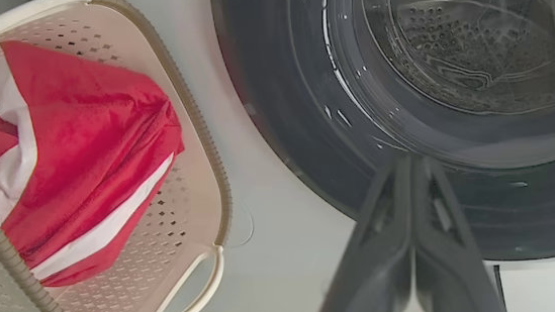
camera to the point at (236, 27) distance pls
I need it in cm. 44 centimeters
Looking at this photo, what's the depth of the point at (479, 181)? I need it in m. 0.46 meters
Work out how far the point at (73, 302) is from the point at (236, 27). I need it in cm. 26 centimeters
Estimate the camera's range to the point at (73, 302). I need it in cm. 46 centimeters
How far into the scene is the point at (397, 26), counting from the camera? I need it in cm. 46 centimeters
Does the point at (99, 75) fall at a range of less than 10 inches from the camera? No
